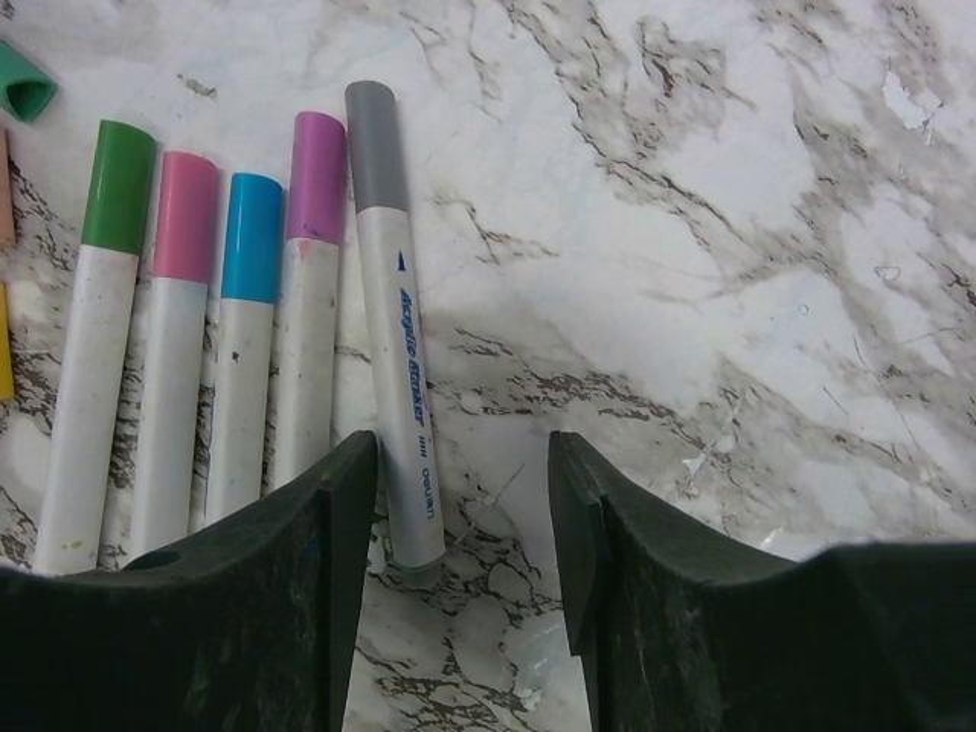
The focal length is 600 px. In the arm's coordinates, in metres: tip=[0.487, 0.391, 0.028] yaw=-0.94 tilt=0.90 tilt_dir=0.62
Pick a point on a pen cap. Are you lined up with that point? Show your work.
Pen cap: at (252, 250)
Spot straight below the gripper: (463, 440)
Offset right in the image ≈ -0.050 m
Offset up in the image ≈ 0.047 m
Image right, in the arm's axes = (cos(yaw), sin(yaw)) = (cos(-0.94), sin(-0.94)) = (0.590, -0.808)
Image up, in the arm's axes = (-sin(yaw), cos(yaw)) = (0.808, 0.590)
Move = offset right × image right + offset up × image up = -0.050 × (0.590, -0.808) + 0.047 × (0.808, 0.590) = (0.008, 0.068) m
Goal = tip + move = (0.487, 0.391) + (0.008, 0.068) = (0.495, 0.459) m
Length of the move = √(0.008² + 0.068²) = 0.068 m
Lined up (within 0.02 m)? 0.068 ≥ 0.02, so no
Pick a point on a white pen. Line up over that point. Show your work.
White pen: at (407, 465)
Spot straight below the gripper: (463, 440)
Offset right in the image ≈ -0.014 m
Offset up in the image ≈ -0.005 m
Image right, in the arm's axes = (cos(yaw), sin(yaw)) = (cos(-0.94), sin(-0.94)) = (0.590, -0.808)
Image up, in the arm's axes = (-sin(yaw), cos(yaw)) = (0.808, 0.590)
Move = offset right × image right + offset up × image up = -0.014 × (0.590, -0.808) + (-0.005) × (0.808, 0.590) = (-0.012, 0.008) m
Goal = tip + move = (0.487, 0.391) + (-0.012, 0.008) = (0.475, 0.399) m
Length of the move = √((-0.012)² + 0.008²) = 0.014 m
Lined up before moving (within 0.02 m)? 0.014 < 0.02, so yes
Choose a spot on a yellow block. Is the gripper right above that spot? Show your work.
Yellow block: at (5, 339)
Spot straight below the gripper: (463, 440)
Offset right in the image ≈ -0.115 m
Offset up in the image ≈ 0.027 m
Image right, in the arm's axes = (cos(yaw), sin(yaw)) = (cos(-0.94), sin(-0.94)) = (0.590, -0.808)
Image up, in the arm's axes = (-sin(yaw), cos(yaw)) = (0.808, 0.590)
Move = offset right × image right + offset up × image up = -0.115 × (0.590, -0.808) + 0.027 × (0.808, 0.590) = (-0.046, 0.109) m
Goal = tip + move = (0.487, 0.391) + (-0.046, 0.109) = (0.441, 0.500) m
Length of the move = √((-0.046)² + 0.109²) = 0.118 m
Lined up (within 0.02 m)? 0.118 ≥ 0.02, so no
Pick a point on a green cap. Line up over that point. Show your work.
Green cap: at (116, 212)
Spot straight below the gripper: (463, 440)
Offset right in the image ≈ -0.083 m
Offset up in the image ≈ 0.057 m
Image right, in the arm's axes = (cos(yaw), sin(yaw)) = (cos(-0.94), sin(-0.94)) = (0.590, -0.808)
Image up, in the arm's axes = (-sin(yaw), cos(yaw)) = (0.808, 0.590)
Move = offset right × image right + offset up × image up = -0.083 × (0.590, -0.808) + 0.057 × (0.808, 0.590) = (-0.003, 0.101) m
Goal = tip + move = (0.487, 0.391) + (-0.003, 0.101) = (0.484, 0.492) m
Length of the move = √((-0.003)² + 0.101²) = 0.101 m
Lined up before moving (within 0.02 m)? 0.101 ≥ 0.02, so no
